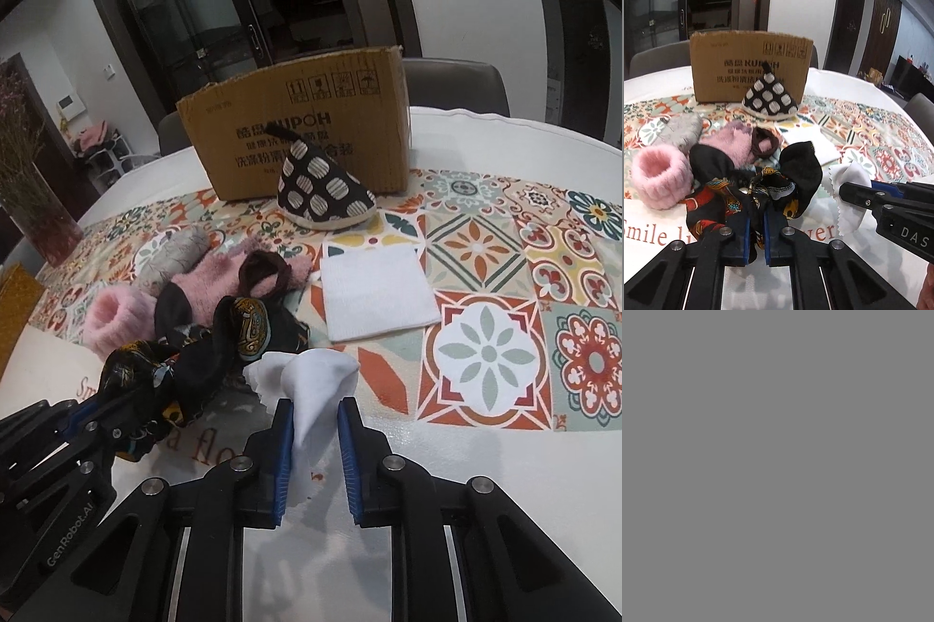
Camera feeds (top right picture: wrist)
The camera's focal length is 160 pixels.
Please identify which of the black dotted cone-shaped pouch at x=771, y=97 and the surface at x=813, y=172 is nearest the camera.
The surface at x=813, y=172
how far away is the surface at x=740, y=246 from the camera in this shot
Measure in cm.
6.7 centimeters
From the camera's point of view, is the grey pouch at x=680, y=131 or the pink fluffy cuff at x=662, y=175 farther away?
The grey pouch
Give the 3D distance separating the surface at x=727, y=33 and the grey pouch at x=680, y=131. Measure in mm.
187 millimeters
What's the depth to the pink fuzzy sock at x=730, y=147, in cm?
20.0 centimeters
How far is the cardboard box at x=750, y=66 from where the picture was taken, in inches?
10.3 inches
